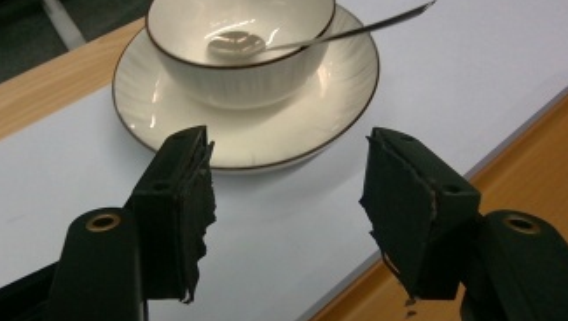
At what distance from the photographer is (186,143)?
0.093 metres

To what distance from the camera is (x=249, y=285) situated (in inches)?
7.97

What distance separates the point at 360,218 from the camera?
22.4 centimetres

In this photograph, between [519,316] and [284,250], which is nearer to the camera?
[519,316]

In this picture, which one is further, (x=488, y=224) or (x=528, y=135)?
(x=528, y=135)

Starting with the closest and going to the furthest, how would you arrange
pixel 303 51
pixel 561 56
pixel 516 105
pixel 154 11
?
pixel 303 51, pixel 154 11, pixel 516 105, pixel 561 56

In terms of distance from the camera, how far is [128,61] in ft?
0.856

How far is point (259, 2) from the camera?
0.870 feet

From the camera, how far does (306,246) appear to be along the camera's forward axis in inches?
8.45

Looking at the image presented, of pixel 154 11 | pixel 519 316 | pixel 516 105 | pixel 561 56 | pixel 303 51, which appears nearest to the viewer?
pixel 519 316

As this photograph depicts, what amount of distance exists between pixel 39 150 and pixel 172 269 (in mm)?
236

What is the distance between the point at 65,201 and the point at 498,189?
0.263 m

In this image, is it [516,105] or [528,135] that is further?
[516,105]

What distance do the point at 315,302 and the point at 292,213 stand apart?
0.051 m

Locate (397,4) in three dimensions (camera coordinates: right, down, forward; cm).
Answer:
(10.1, -14.1, 34.3)

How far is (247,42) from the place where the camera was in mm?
264

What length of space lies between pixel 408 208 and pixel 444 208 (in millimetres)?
11

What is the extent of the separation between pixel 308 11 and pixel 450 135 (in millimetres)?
124

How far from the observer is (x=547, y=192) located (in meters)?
0.228

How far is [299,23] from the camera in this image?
25.6 cm

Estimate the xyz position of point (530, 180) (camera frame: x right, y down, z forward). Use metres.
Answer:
(0.143, 0.011, 0.233)

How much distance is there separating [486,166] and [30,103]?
0.349 metres

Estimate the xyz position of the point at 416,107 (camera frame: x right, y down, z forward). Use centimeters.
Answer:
(9.2, -3.8, 27.2)
